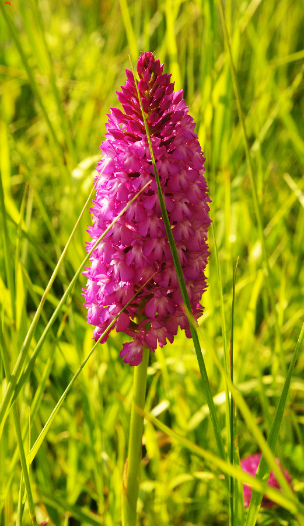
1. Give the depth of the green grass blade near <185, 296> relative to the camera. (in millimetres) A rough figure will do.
Roughly 167 millimeters
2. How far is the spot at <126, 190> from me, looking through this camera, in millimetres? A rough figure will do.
Roughly 188 millimeters
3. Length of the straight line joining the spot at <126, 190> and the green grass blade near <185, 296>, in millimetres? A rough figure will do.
Roughly 39 millimeters
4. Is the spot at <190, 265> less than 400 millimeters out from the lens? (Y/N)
Y
